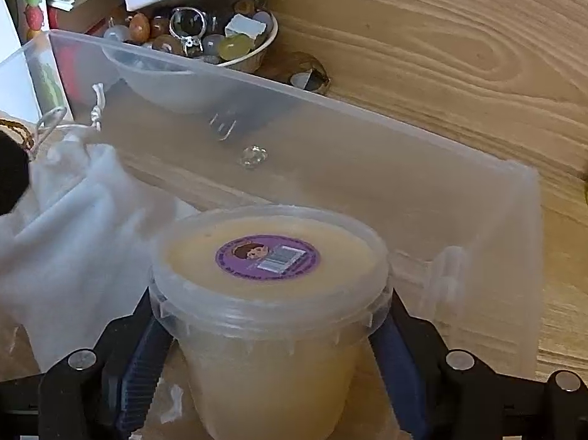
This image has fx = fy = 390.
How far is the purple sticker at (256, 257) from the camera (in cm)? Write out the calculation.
Actual size ≈ 2.8 cm
Edges: (215, 257), (319, 257)
Size in the image = 319 − 215 = 104 px
Distance = focal length × actual size ÷ size in the image = 390 × 2.8 ÷ 104 = 10.5 cm
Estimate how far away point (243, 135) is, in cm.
18.7
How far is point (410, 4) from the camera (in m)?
0.215
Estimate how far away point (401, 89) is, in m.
0.261
